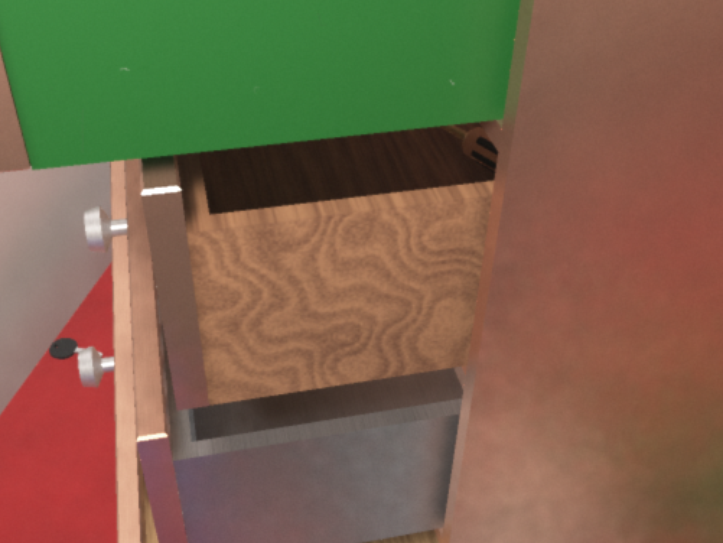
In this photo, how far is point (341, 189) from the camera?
1.416ft

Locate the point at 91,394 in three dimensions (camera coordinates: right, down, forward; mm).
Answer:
(-245, 112, 778)

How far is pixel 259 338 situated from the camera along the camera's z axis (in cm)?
31.0

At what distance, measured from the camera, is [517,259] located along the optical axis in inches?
11.56

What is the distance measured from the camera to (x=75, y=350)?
81.7 cm

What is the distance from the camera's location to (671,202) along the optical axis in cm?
29.4

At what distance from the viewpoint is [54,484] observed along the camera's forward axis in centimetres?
70.4

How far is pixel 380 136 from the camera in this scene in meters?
0.471

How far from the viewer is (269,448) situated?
0.350 m

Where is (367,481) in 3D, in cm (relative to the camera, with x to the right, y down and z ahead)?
(0.2, 9.2, 38.0)

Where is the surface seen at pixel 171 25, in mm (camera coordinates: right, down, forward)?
(-51, -66, 229)

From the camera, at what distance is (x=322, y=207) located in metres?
0.285
